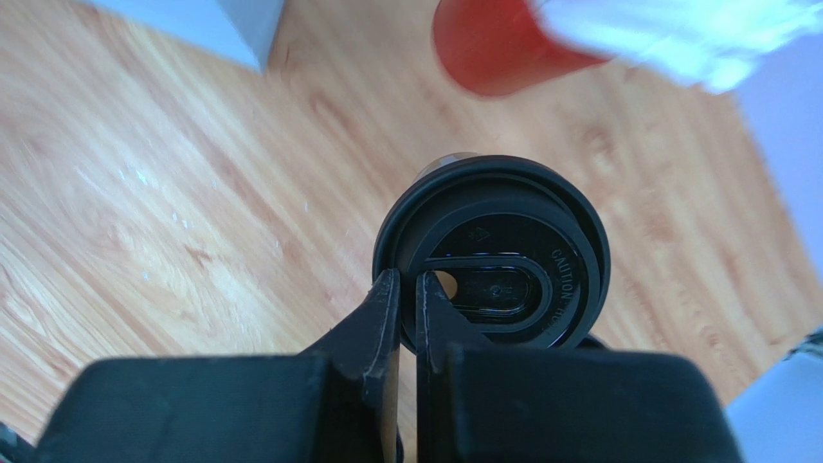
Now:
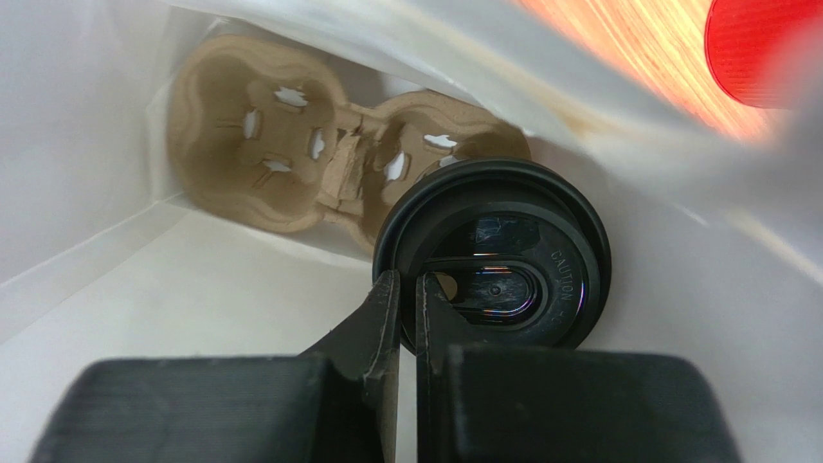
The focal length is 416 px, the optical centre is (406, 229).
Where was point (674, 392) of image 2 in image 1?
on the gripper
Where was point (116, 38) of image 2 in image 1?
out of view
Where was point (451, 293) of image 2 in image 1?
moved
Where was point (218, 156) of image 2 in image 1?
out of view
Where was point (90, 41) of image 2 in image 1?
out of view
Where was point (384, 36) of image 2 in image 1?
out of view
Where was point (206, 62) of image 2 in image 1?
out of view
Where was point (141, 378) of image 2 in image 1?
on the gripper
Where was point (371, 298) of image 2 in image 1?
on the gripper
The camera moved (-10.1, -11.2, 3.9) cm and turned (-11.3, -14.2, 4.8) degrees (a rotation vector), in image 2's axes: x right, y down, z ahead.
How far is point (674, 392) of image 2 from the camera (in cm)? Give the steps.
Match in image 1: it moves with the camera, so can't triangulate
Estimated depth ≈ 3.2 cm
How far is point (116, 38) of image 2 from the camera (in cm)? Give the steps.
Match in image 1: out of view, so can't triangulate
Estimated depth ≈ 26.3 cm
